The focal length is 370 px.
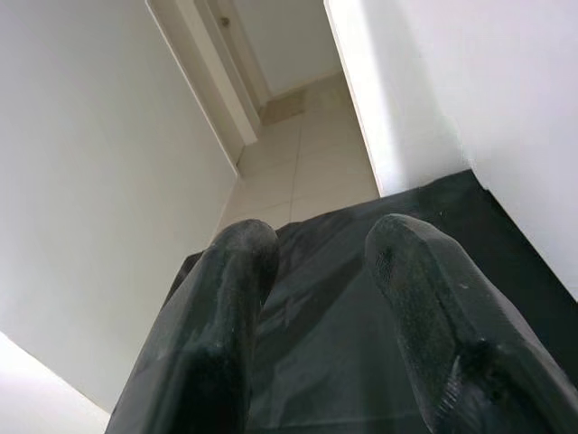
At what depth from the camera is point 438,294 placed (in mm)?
64

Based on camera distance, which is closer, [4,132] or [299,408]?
[299,408]

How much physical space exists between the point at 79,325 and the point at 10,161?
15.23 inches

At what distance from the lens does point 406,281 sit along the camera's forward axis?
0.251 ft

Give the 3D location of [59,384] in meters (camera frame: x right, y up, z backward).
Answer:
(-0.513, -0.369, -0.800)

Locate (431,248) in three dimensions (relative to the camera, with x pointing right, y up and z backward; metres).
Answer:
(0.027, -0.007, -0.073)

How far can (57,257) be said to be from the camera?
82.5 centimetres

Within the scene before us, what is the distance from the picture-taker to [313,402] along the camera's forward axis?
27.5 centimetres

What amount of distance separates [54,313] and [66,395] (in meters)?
0.18

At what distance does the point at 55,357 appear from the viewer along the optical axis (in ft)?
2.62

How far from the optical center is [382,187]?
18.52 inches

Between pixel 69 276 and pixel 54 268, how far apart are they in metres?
0.04

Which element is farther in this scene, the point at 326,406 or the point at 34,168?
the point at 34,168

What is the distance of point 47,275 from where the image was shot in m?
0.80

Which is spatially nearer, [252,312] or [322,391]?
[252,312]

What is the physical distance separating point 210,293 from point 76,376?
0.97 metres

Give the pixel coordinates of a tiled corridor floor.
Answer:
(308, 146)

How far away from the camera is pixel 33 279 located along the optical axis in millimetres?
778
